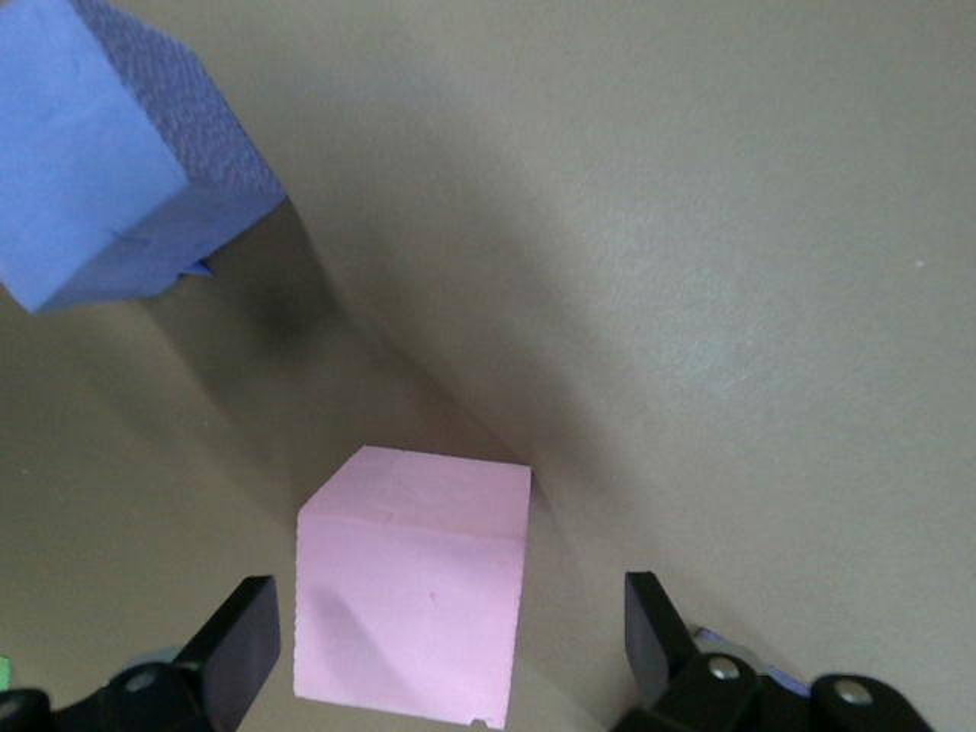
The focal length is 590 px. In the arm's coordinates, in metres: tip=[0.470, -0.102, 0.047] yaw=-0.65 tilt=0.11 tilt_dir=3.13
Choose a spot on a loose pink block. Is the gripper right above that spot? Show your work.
Loose pink block: pixel (414, 597)
Going straight down, the gripper lands at: (452, 583)
Error right in the image ~ -0.009 m
Error up in the image ~ 0.000 m
Image right, in the arm's axes = (cos(yaw), sin(yaw)) = (cos(-0.65), sin(-0.65)) = (0.796, -0.605)
Image up, in the arm's axes = (-sin(yaw), cos(yaw)) = (0.605, 0.796)
Move = error right * image right + error up * image up = -0.009 * (0.796, -0.605) + 0.000 * (0.605, 0.796) = (-0.007, 0.005) m
Goal = tip + move = (0.470, -0.102) + (-0.007, 0.005) = (0.463, -0.097) m
Distance to move = sqrt((-0.007)**2 + 0.005**2) = 0.009 m
Lined up (within 0.02 m)? 0.009 < 0.02, so yes
